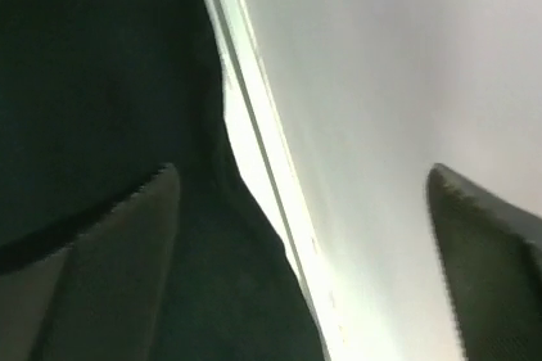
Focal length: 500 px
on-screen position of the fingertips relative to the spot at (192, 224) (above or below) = above
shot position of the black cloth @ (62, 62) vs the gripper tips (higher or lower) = higher
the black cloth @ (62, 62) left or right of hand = left
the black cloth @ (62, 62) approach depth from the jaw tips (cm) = 4.5
